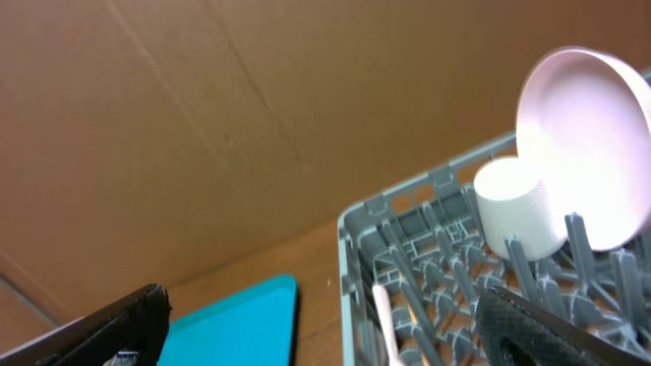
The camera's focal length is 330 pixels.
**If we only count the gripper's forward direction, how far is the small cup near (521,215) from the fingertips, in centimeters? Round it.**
I'd say 19 centimeters.

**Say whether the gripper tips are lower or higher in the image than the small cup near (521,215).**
The gripper tips are lower in the image.

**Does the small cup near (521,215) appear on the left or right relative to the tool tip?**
Right!

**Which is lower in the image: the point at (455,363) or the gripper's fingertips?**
The point at (455,363) is lower in the image.

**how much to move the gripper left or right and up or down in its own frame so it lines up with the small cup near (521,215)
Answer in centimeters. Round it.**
It's 18 centimeters to the right and 8 centimeters down in the gripper's frame.

